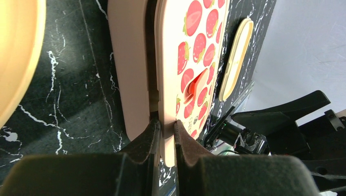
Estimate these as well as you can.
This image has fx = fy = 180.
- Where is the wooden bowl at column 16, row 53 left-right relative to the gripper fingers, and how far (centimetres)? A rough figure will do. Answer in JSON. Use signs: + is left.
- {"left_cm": 7}
